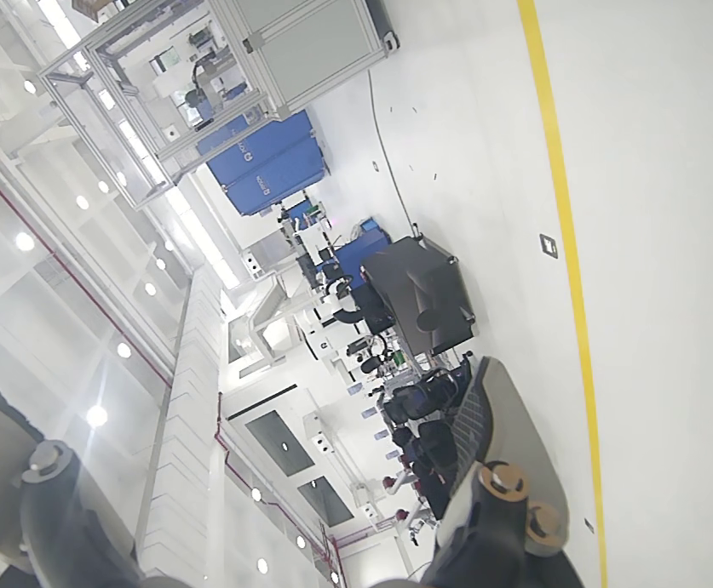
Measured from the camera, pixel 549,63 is 136.2 centimetres away.
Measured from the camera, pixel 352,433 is 706.0 centimetres away.
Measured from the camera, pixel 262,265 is 814.7 centimetres away.
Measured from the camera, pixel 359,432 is 706.8 centimetres away.
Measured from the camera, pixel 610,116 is 123.1 centimetres away.
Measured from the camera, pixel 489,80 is 174.0 centimetres away.
